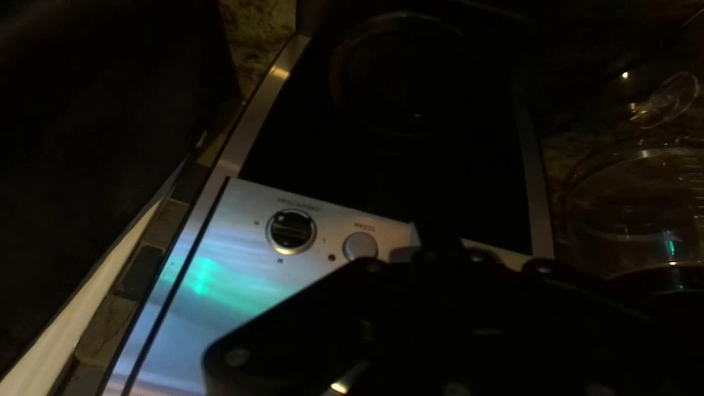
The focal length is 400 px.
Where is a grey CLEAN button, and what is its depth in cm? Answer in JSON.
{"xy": [360, 246], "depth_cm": 16.4}
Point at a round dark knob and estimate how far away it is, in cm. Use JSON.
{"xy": [291, 232], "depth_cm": 16.2}
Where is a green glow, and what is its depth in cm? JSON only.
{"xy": [202, 278], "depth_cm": 15.4}
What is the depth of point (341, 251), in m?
0.162
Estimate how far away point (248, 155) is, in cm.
22.1
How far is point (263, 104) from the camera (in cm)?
24.9
